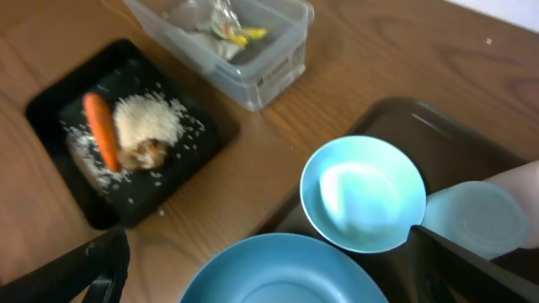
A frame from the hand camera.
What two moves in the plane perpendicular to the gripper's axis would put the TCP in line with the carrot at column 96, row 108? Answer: Shift 250 mm left and 37 mm down.
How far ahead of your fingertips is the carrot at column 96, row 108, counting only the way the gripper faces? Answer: Still 311 mm.
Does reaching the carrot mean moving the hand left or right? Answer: It's left for the carrot.
